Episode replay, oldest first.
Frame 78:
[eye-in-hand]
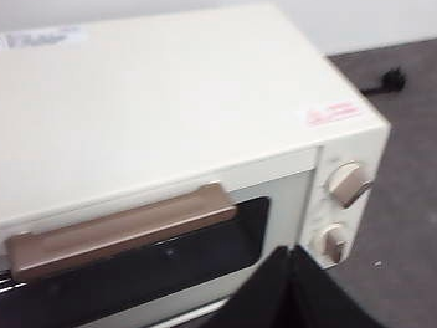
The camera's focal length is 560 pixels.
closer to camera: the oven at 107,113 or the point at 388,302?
the oven at 107,113

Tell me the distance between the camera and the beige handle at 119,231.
roughly 35.0 centimeters

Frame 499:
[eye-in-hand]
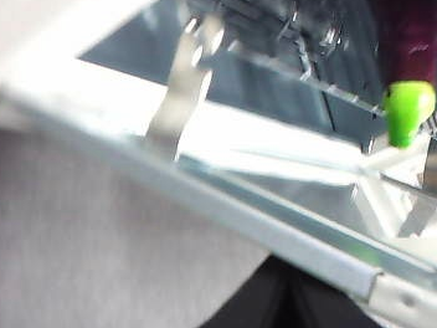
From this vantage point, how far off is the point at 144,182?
roughly 13.2 centimeters

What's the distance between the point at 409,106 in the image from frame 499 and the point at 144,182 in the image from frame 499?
roughly 17.9 centimeters

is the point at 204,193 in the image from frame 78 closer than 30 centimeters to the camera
no

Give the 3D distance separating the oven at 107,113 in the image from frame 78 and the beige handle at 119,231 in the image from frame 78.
roughly 9.9 centimeters

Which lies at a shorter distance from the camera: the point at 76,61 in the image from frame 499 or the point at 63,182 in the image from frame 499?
the point at 76,61 in the image from frame 499

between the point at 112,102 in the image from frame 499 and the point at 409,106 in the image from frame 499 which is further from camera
the point at 409,106 in the image from frame 499

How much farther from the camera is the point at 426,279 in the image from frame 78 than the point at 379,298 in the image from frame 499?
46.8 centimeters

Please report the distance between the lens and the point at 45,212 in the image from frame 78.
roughly 34.4 centimeters

